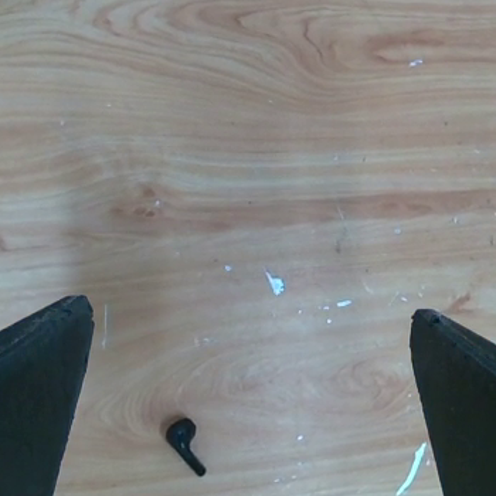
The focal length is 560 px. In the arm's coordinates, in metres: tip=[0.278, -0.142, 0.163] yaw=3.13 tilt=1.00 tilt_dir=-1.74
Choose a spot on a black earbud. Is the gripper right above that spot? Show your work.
Black earbud: at (184, 445)
Where the gripper would land: (182, 310)
Error right in the picture ≈ 0.004 m
Error up in the picture ≈ -0.069 m
Picture right, in the arm's axes = (cos(yaw), sin(yaw)) = (cos(3.13), sin(3.13)) = (-1.000, 0.012)
Picture up, in the arm's axes = (-sin(yaw), cos(yaw)) = (-0.012, -1.000)
Move = error right × picture right + error up × picture up = 0.004 × (-1.000, 0.012) + (-0.069) × (-0.012, -1.000) = (-0.003, 0.069) m
Goal = tip + move = (0.278, -0.142) + (-0.003, 0.069) = (0.275, -0.073) m
Distance to move = √((-0.003)² + 0.069²) = 0.069 m
Lined up (within 0.02 m)? 0.069 ≥ 0.02, so no
